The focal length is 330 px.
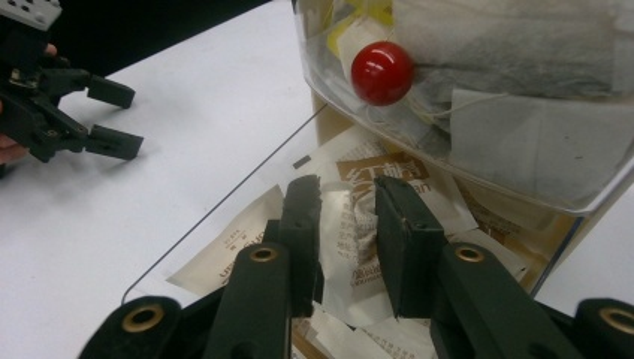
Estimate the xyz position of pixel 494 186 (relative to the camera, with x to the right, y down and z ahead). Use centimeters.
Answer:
(5.4, 0.2, 9.8)

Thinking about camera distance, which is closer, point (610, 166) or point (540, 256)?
point (610, 166)

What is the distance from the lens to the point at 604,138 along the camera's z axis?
7.3 cm

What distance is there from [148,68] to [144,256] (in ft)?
0.912

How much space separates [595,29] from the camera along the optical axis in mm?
61

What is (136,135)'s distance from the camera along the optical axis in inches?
11.19

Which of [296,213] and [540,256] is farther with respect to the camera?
[540,256]

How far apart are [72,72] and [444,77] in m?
0.355

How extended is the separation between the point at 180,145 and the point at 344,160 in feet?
0.624

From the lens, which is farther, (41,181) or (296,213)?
(41,181)

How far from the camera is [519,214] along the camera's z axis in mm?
137

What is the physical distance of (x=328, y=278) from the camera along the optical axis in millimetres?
88

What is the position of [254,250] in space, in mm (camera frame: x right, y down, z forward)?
(-14, 16, 73)

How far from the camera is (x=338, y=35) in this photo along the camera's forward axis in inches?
4.62

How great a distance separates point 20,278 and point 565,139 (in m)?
0.301

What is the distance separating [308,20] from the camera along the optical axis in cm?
12.7

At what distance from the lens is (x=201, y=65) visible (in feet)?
1.280
